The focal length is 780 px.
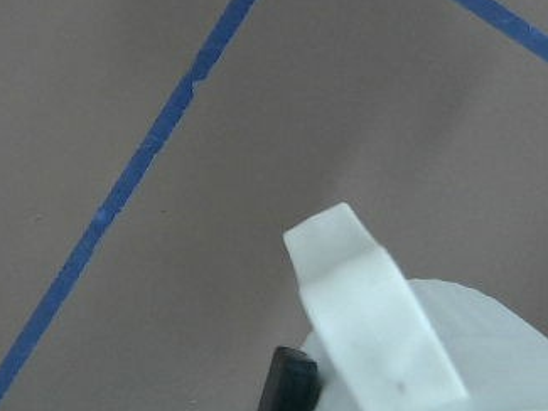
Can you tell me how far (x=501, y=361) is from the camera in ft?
0.599

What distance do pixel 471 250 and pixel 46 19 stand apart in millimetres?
235

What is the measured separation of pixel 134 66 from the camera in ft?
1.212

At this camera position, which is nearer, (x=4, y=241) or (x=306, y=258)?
(x=306, y=258)

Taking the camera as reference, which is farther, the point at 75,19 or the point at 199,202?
the point at 199,202

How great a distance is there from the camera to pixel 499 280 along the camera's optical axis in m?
0.400

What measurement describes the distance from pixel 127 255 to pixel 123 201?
2.8 cm

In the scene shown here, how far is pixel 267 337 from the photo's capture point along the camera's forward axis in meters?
0.407

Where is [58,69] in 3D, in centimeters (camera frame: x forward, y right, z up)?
(36.9, -10.3, 6.5)

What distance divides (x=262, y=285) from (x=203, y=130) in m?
0.085

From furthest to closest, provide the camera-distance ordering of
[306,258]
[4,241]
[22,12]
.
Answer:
[4,241] → [22,12] → [306,258]

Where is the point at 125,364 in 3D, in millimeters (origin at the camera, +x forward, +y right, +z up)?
(411, -77, -83)

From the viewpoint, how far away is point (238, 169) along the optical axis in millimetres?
384

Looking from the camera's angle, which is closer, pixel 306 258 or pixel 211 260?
pixel 306 258

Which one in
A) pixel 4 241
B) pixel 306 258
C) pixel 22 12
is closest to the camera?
pixel 306 258

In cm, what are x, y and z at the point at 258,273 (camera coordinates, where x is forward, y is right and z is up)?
(39.8, -0.8, -3.4)

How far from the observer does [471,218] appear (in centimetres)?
39.1

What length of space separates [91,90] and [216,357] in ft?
0.495

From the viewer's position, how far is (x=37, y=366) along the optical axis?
411 millimetres

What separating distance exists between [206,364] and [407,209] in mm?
131

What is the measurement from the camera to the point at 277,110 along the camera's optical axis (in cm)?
37.6

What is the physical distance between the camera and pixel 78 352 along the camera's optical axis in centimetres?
40.9

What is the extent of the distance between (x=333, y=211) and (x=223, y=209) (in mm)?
178
